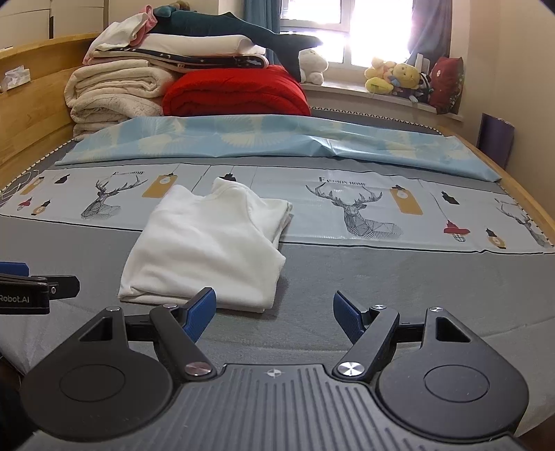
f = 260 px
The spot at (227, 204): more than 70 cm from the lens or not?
No
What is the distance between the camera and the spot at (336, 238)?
I'd estimate 45.8 cm.
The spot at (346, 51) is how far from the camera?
Its depth is about 173.9 cm.
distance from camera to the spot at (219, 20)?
Estimated at 83.6 cm.
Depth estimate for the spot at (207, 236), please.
The depth is 38.8 cm.
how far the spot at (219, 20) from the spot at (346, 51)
That's roughly 137.4 cm.
